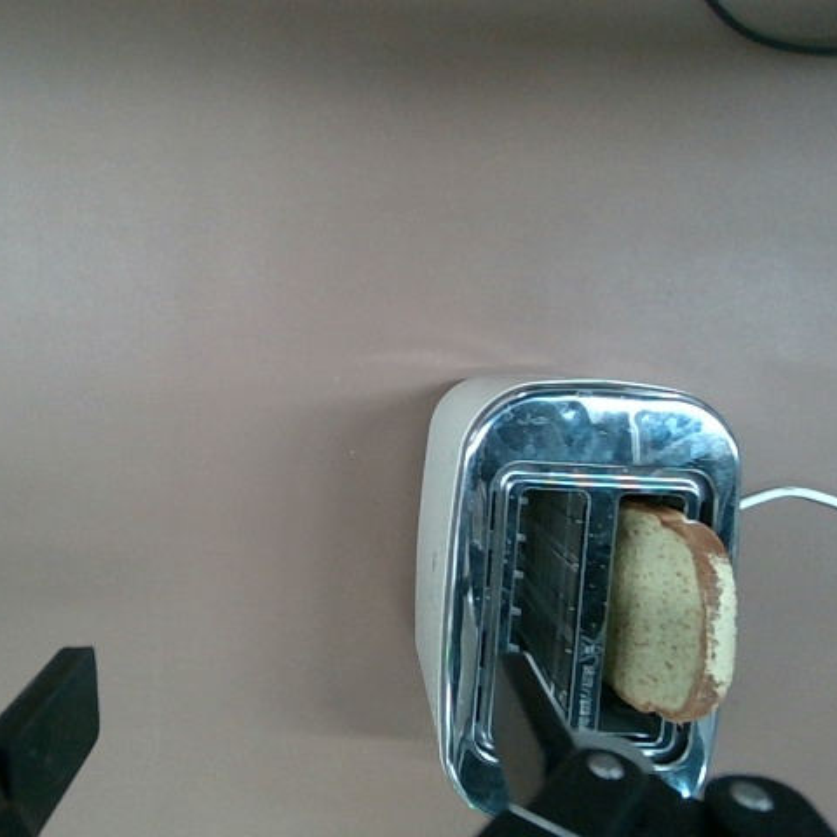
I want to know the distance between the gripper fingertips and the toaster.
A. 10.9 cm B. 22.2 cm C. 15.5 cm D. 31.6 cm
B
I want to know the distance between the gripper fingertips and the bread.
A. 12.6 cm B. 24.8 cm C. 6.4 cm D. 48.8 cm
B
